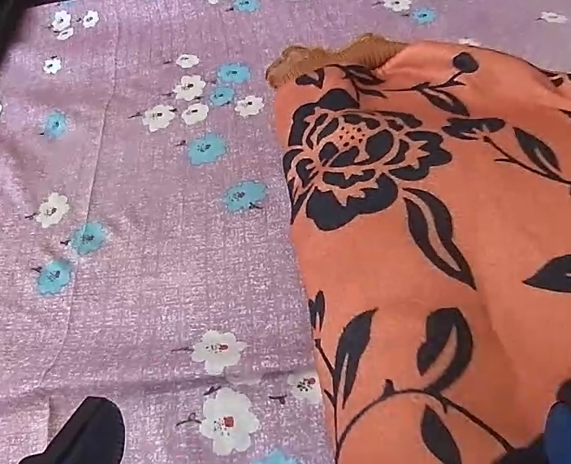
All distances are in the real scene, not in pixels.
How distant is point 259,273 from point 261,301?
0.015 meters

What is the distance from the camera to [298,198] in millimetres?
199

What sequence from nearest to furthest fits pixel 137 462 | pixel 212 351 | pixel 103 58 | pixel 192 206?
pixel 137 462, pixel 212 351, pixel 192 206, pixel 103 58

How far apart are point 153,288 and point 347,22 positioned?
0.828 feet

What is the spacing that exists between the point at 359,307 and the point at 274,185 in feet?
0.406

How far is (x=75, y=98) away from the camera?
35.0cm

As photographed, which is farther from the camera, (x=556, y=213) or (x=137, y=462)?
(x=137, y=462)

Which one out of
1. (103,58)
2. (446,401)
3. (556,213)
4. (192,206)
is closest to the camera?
(446,401)

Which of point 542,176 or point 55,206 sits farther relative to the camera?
point 55,206

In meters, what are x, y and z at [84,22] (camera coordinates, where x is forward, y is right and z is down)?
(0.416, -0.192, -0.198)

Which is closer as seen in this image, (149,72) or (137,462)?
(137,462)

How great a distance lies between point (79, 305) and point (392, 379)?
163 mm

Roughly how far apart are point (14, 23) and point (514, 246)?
50.2cm

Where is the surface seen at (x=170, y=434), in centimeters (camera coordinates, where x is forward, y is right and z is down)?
(18.1, -4.7, 7.8)

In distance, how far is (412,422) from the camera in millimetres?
122

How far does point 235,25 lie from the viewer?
14.80 inches

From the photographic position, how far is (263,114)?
30.1cm

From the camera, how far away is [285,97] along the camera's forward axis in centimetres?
23.4

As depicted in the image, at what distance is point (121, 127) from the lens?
1.038 ft

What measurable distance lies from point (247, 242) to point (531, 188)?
0.434ft

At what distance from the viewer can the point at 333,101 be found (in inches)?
8.30

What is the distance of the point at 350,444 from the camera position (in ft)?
0.437

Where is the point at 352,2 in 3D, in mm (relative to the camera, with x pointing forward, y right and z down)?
(375, 51, -189)
